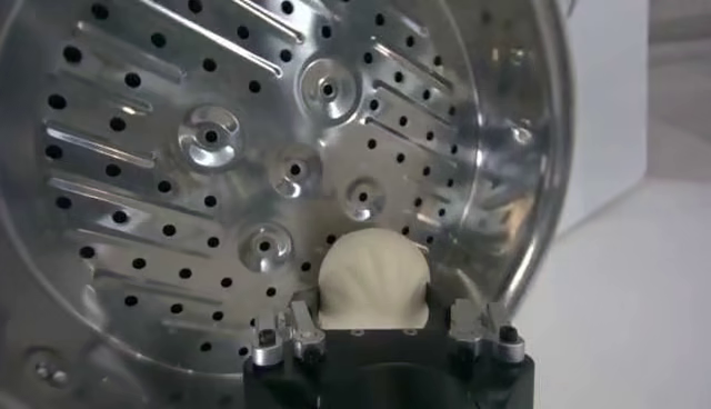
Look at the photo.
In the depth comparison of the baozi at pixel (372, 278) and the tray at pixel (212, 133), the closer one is the tray.
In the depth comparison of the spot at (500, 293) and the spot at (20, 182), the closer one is the spot at (20, 182).
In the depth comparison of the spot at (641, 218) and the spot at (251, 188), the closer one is the spot at (251, 188).
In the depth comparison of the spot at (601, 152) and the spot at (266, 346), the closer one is the spot at (266, 346).
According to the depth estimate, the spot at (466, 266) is 28.3 centimetres from the camera.
